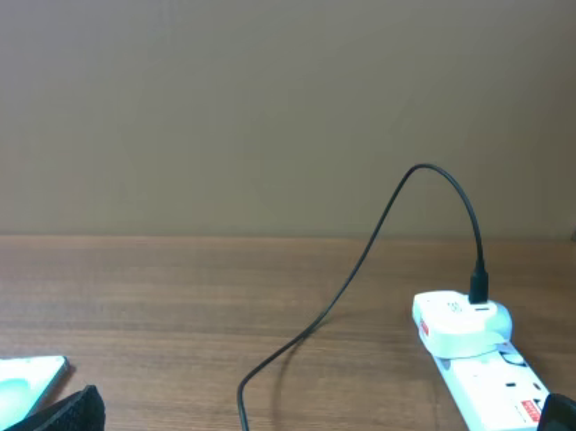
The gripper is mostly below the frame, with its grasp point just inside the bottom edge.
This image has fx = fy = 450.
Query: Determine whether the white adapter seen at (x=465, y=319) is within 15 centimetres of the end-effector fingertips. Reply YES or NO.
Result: NO.
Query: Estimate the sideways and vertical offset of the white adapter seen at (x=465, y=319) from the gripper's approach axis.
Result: 11.3 centimetres right / 12.9 centimetres down.
